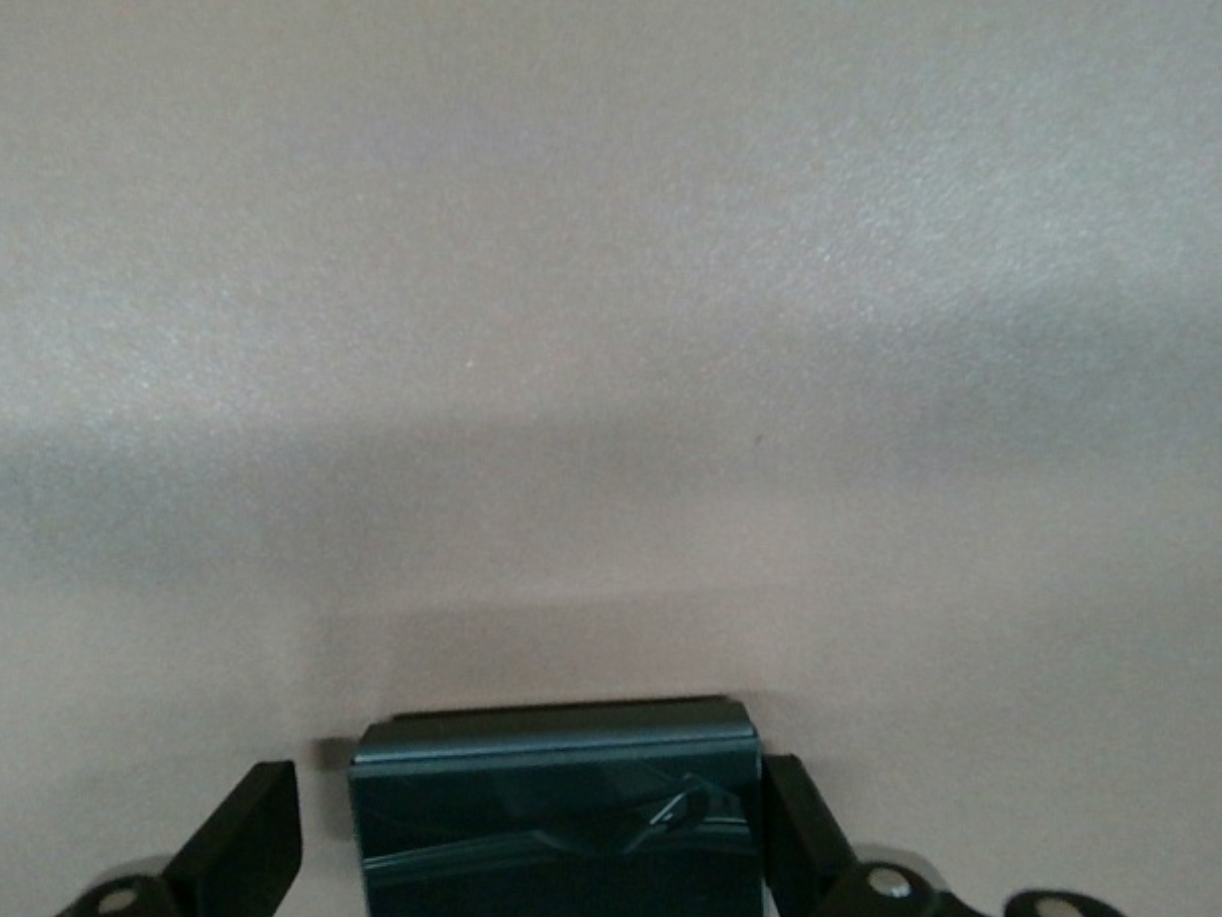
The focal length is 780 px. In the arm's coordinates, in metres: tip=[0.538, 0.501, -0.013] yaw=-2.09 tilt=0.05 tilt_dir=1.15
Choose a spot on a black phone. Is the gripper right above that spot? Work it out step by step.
Black phone: pixel (558, 847)
Where the gripper would land: (529, 772)
Gap right in the picture ≈ 0.008 m
Gap up in the picture ≈ 0.001 m
Picture right, in the arm's axes = (cos(yaw), sin(yaw)) = (cos(-2.09), sin(-2.09)) = (-0.496, -0.868)
Picture up, in the arm's axes = (-sin(yaw), cos(yaw)) = (0.868, -0.496)
Move = gap right × picture right + gap up × picture up = 0.008 × (-0.496, -0.868) + 0.001 × (0.868, -0.496) = (-0.003, -0.007) m
Goal = tip + move = (0.538, 0.501) + (-0.003, -0.007) = (0.535, 0.494) m
Length of the move = √((-0.003)² + (-0.007)²) = 0.008 m
Lined up (within 0.02 m)? 0.008 < 0.02, so yes
